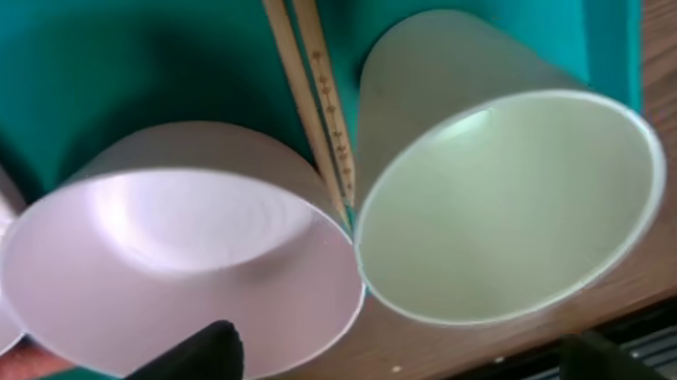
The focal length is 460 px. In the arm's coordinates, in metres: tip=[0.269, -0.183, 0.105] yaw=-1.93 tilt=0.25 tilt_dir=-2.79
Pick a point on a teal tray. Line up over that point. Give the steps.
Teal tray: at (121, 27)
Spot straight below the gripper: (383, 260)
Gap right in the picture ≈ -0.075 m
Gap up in the picture ≈ 0.037 m
Picture right, in the arm's axes = (cos(yaw), sin(yaw)) = (cos(-1.93), sin(-1.93)) = (-0.352, -0.936)
Picture up, in the arm's axes = (-sin(yaw), cos(yaw)) = (0.936, -0.352)
Move = gap right × picture right + gap up × picture up = -0.075 × (-0.352, -0.936) + 0.037 × (0.936, -0.352) = (0.061, 0.057) m
New position = tip + move = (0.269, -0.183) + (0.061, 0.057) = (0.330, -0.126) m
Length of the move = √(0.061² + 0.057²) = 0.083 m
Lined up before moving (within 0.02 m)? 0.083 ≥ 0.02, so no
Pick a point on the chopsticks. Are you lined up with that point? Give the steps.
Chopsticks: at (310, 84)
Spot straight below the gripper: (383, 260)
Gap right in the picture ≈ -0.017 m
Gap up in the picture ≈ 0.013 m
Picture right, in the arm's axes = (cos(yaw), sin(yaw)) = (cos(-1.93), sin(-1.93)) = (-0.352, -0.936)
Picture up, in the arm's axes = (-sin(yaw), cos(yaw)) = (0.936, -0.352)
Move = gap right × picture right + gap up × picture up = -0.017 × (-0.352, -0.936) + 0.013 × (0.936, -0.352) = (0.018, 0.011) m
New position = tip + move = (0.269, -0.183) + (0.018, 0.011) = (0.287, -0.172) m
Length of the move = √(0.018² + 0.011²) = 0.021 m
Lined up (within 0.02 m)? 0.021 ≥ 0.02, so no
